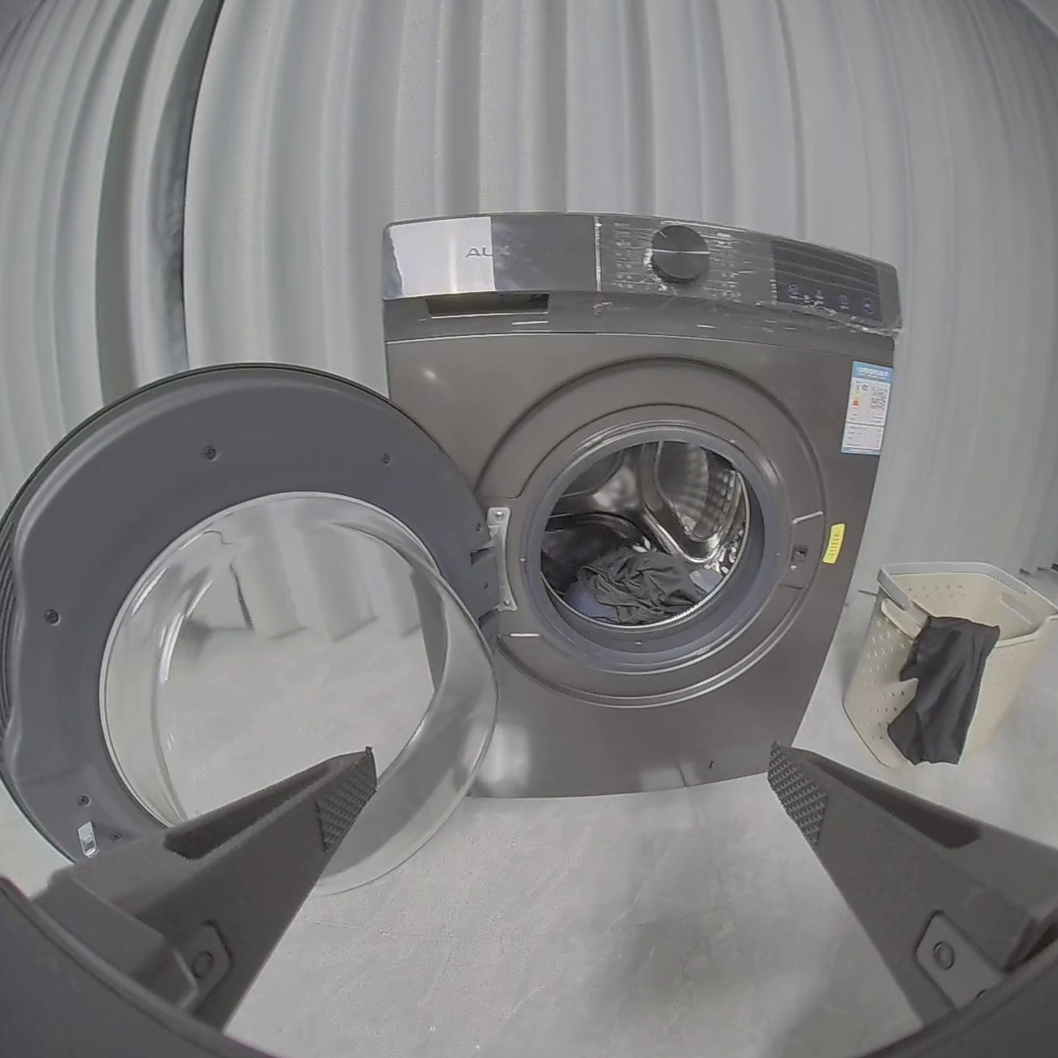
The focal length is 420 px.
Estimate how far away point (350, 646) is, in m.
1.07
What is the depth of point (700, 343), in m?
0.40
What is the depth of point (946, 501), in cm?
114.9
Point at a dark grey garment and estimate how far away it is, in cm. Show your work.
Location: (647, 585)
Endpoints: (604, 604), (679, 563)
Size in the image = √((679 − 604)² + (604 − 563)²) = 85 px
True size ≈ 14.1 cm
Depth = focal length × true size / size in the image = 420 × 14.1 / 85 = 69.7 cm
